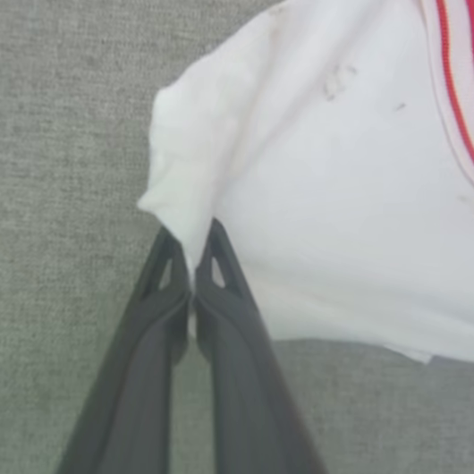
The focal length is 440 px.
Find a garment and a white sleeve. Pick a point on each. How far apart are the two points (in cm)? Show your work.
Garment: at (471, 139), depth: about 14.4 cm
White sleeve: at (300, 147), depth: about 13.5 cm
Gap in the image plane: about 6.0 cm
Depth gap = 14.4 - 13.5 = 0.9 cm
Distance = sqrt(gap in the image plane^2 + depth gap^2) = sqrt(6.0^2 + 0.9^2) = 6.1 cm
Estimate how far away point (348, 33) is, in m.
0.141
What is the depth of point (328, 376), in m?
0.132
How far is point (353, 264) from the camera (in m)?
0.131
